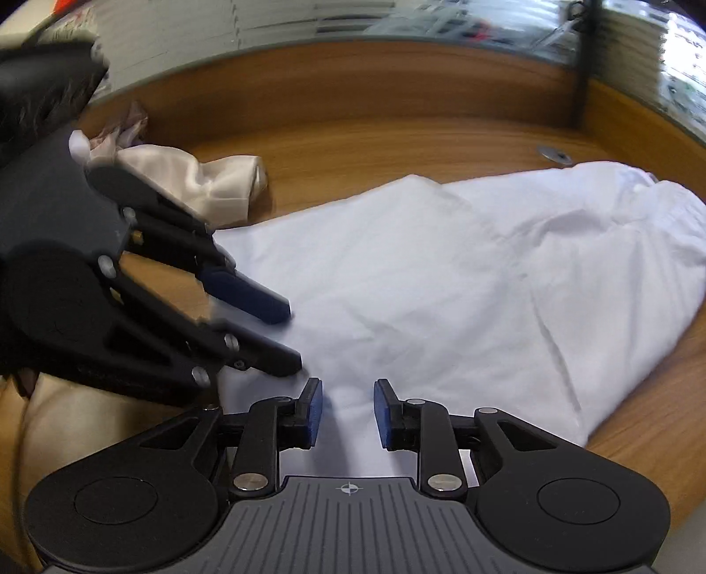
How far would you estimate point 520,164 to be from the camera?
38.0cm

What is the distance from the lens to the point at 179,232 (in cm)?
15.2

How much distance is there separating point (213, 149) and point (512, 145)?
0.461 m

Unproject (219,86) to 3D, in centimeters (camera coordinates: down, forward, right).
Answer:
(-31.3, 38.1, -18.8)

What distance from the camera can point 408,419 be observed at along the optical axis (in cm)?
9.5

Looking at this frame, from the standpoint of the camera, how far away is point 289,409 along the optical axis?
9.0cm

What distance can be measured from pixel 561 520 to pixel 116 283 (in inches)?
5.42

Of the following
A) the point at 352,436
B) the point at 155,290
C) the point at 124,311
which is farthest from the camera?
the point at 155,290

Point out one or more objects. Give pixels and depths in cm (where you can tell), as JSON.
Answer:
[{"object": "cream cloth", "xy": [207, 180], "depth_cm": 31.3}, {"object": "white garment", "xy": [464, 292]}]

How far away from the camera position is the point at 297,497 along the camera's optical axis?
5.0 cm

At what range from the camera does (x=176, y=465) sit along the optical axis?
0.054 metres

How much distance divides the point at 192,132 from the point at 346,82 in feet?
0.806

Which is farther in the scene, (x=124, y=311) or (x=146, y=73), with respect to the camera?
(x=146, y=73)

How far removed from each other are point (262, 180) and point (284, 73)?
21.3cm

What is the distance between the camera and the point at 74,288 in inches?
3.09

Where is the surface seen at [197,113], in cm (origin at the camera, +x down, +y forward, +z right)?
(-28.3, 40.2, -22.7)

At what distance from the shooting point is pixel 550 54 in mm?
373

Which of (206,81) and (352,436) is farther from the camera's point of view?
(206,81)
